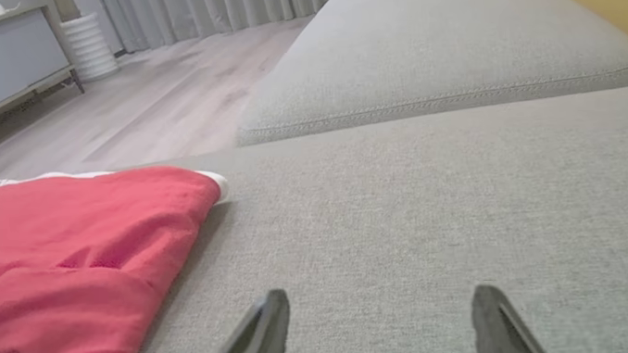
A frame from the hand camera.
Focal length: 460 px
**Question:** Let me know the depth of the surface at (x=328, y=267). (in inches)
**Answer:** I'd say 8.8 inches.

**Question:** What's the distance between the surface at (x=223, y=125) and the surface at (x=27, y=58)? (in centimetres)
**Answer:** They're about 151.3 centimetres apart.

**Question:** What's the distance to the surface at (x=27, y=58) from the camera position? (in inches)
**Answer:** 106.2 inches, roughly.

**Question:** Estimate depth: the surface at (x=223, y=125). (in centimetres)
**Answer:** Maybe 180.8 centimetres.

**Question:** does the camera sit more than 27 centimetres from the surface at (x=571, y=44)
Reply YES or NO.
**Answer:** YES

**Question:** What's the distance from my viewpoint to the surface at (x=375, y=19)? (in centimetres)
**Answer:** Maybe 84.5 centimetres.

